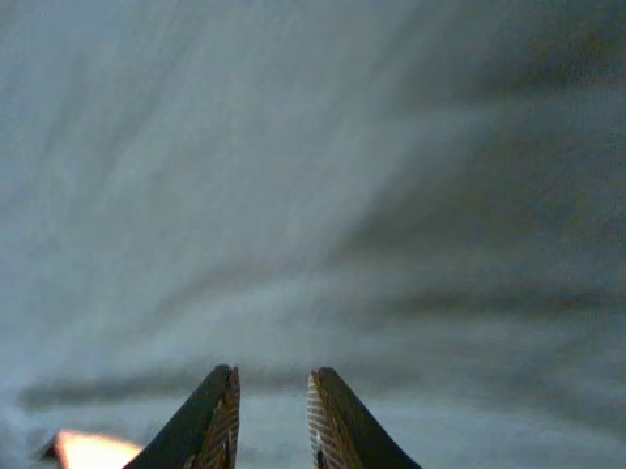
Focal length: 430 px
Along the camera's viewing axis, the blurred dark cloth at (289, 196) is 16.8cm out.
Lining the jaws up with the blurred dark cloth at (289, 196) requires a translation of 0.6cm to the right and 1.5cm up.
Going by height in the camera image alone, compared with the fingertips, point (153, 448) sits lower.
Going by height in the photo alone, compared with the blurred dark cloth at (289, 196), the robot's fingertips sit lower.
